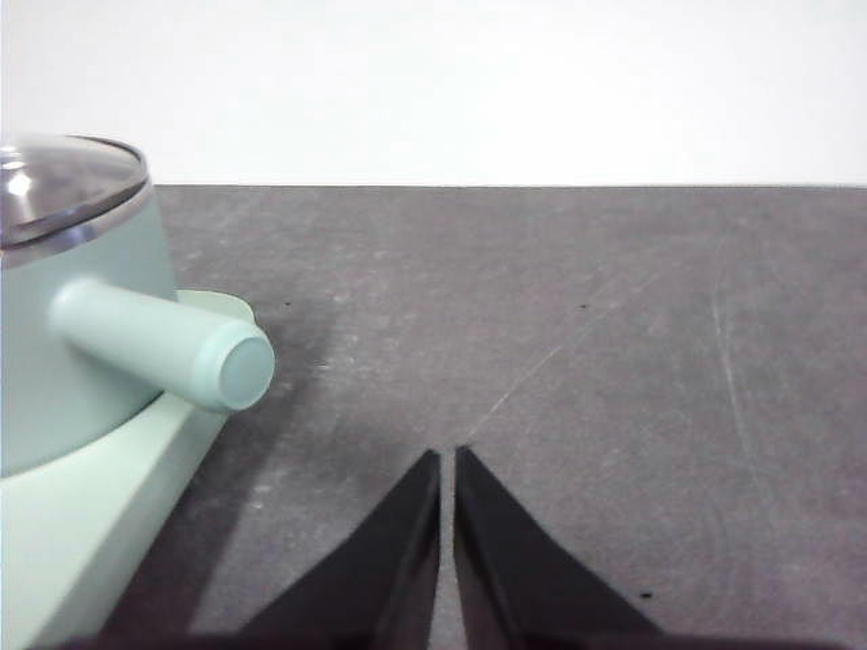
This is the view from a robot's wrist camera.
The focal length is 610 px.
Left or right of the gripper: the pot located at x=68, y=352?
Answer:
Aligning the TCP with the pot located at x=68, y=352 requires a shift to the left.
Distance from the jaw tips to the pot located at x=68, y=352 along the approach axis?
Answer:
Looking down the gripper's axis, the fingertips are behind the pot located at x=68, y=352 by 10.7 cm.
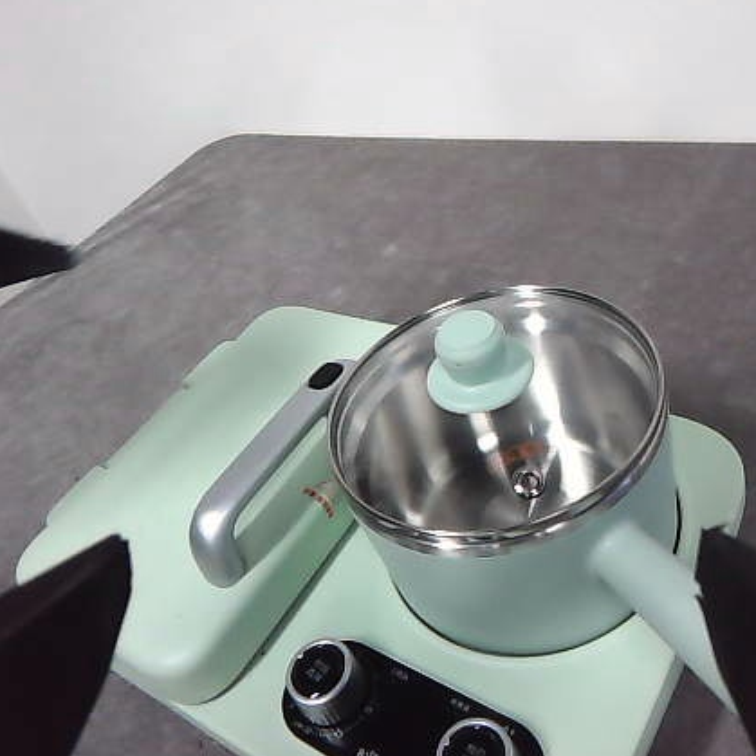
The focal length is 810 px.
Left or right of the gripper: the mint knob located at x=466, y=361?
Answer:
Aligning the TCP with the mint knob located at x=466, y=361 requires a shift to the right.
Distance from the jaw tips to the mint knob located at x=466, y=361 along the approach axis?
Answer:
Looking down the gripper's axis, the fingertips are behind the mint knob located at x=466, y=361 by 21.8 cm.
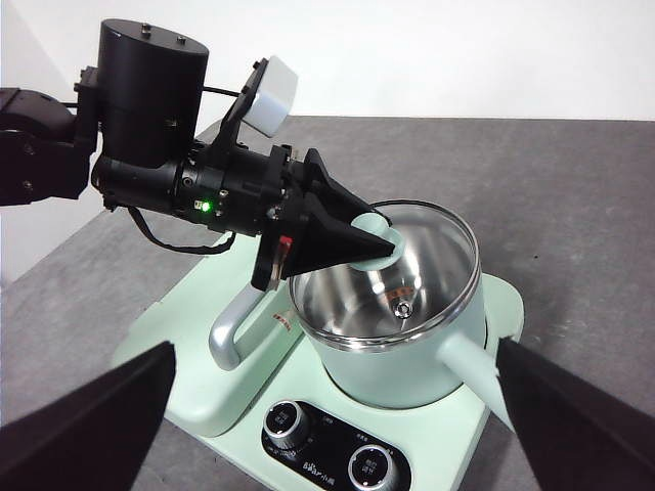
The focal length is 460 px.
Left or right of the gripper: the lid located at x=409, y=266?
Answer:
Aligning the TCP with the lid located at x=409, y=266 requires a shift to the right.
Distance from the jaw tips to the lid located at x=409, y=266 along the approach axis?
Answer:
Looking down the gripper's axis, the fingertips are behind the lid located at x=409, y=266 by 25.6 cm.
